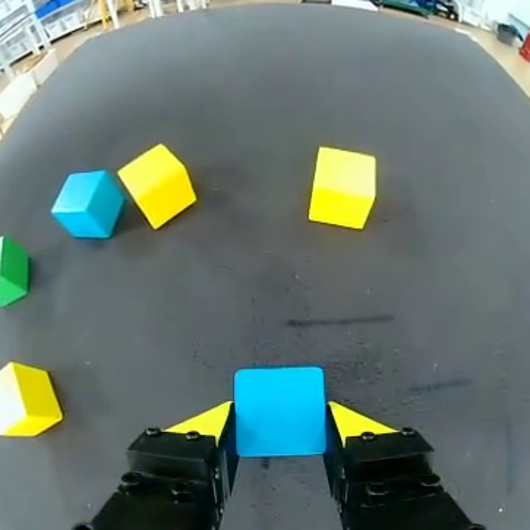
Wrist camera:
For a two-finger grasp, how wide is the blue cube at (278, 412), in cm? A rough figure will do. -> Approximately 3 centimetres.
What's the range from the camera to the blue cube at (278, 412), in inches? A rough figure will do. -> It's roughly 4 inches from the lens.
